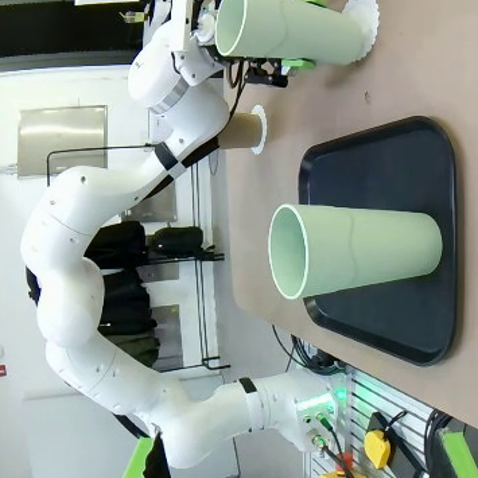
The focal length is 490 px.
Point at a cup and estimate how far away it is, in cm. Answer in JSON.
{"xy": [326, 248], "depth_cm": 40.9}
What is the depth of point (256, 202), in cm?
94.5
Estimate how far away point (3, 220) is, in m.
3.645
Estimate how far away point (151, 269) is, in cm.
392.3
